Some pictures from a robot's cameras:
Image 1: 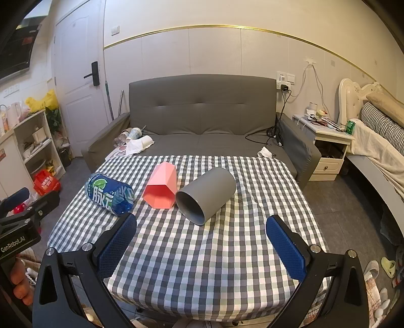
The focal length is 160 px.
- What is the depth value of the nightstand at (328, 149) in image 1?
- 107.0 centimeters
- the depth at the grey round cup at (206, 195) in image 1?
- 24.4 centimeters
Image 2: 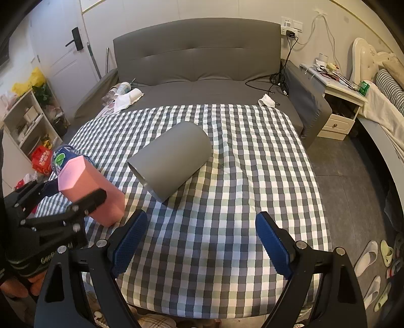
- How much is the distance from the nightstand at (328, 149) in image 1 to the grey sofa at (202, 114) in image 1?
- 117.5 centimeters
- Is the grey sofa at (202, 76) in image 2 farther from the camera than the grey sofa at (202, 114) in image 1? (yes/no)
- no
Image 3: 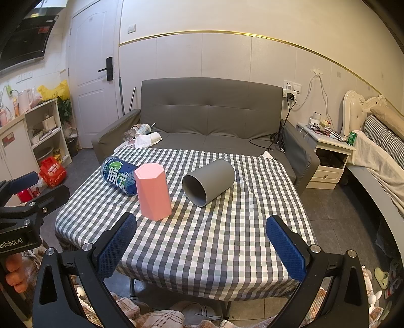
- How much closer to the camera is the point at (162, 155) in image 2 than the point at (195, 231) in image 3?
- 8.9 centimeters
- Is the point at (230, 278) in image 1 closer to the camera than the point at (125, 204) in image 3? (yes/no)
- yes
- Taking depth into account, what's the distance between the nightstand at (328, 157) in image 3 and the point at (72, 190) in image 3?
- 236.5 centimeters
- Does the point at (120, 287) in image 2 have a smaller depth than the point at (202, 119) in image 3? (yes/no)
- yes
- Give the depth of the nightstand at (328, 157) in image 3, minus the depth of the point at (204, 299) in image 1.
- 93.4 centimeters
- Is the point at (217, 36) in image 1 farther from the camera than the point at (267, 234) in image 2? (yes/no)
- yes
